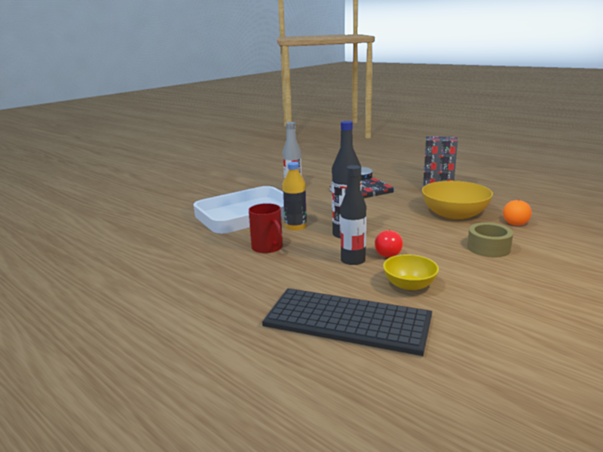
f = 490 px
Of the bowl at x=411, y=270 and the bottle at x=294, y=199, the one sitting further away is the bottle.
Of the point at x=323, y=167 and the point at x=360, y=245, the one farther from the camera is the point at x=323, y=167.
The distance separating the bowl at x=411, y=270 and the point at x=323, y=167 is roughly 0.90 metres.
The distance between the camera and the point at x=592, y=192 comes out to 1.54 metres.
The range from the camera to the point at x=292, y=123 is 1.57 metres.
